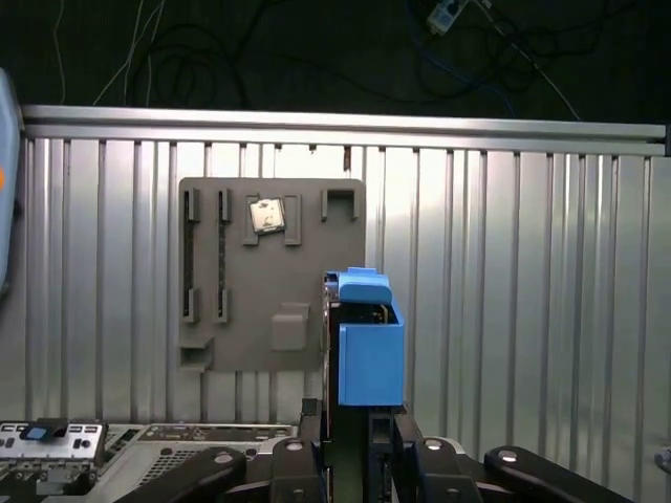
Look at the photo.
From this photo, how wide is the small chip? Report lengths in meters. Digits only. 0.036
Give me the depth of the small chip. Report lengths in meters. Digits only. 0.454
